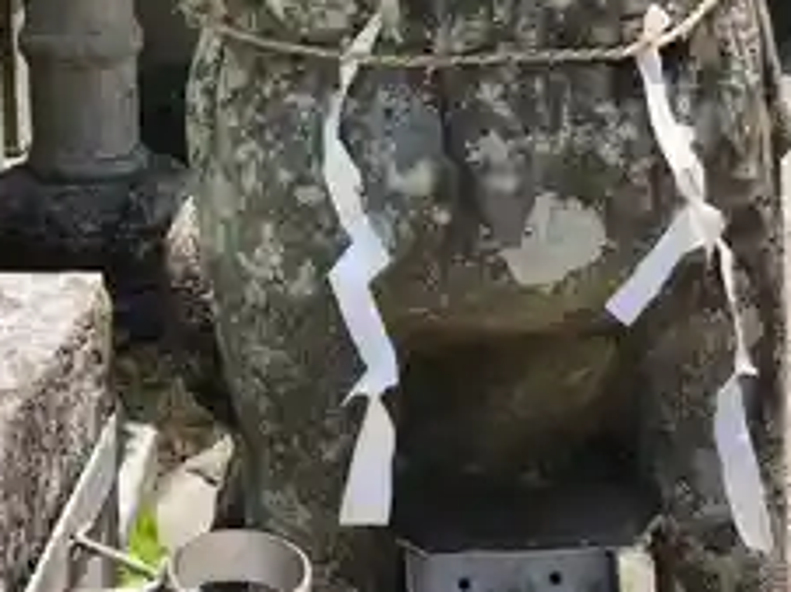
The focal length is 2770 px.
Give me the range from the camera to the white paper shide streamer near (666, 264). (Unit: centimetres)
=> 161.2 centimetres
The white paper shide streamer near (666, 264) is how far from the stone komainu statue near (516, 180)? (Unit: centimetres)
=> 10.2 centimetres
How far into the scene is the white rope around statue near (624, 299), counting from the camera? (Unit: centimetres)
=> 161.4 centimetres
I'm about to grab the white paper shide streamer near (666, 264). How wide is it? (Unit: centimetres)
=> 7.1 centimetres
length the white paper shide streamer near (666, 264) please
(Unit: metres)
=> 0.313 metres
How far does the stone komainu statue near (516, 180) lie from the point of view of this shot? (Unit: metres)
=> 1.597 metres
